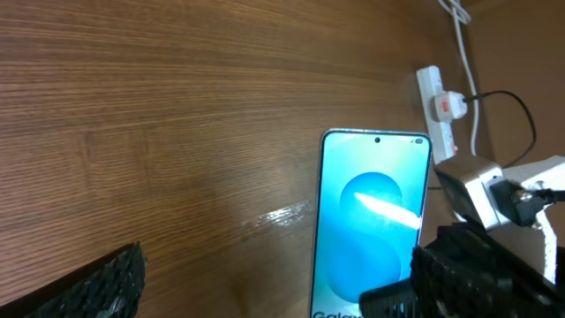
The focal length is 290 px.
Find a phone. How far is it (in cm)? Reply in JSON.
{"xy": [373, 160], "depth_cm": 14.4}
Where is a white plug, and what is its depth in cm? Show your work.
Position in the image: (450, 106)
Endpoints: (434, 106), (466, 106)
Span in the image = 466 − 434 = 32 px
True span ≈ 5.5 cm
Depth = focal length × true span ÷ span in the image = 290 × 5.5 ÷ 32 = 49.8 cm
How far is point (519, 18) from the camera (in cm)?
68.8
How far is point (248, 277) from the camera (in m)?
0.24
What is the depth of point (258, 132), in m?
0.27
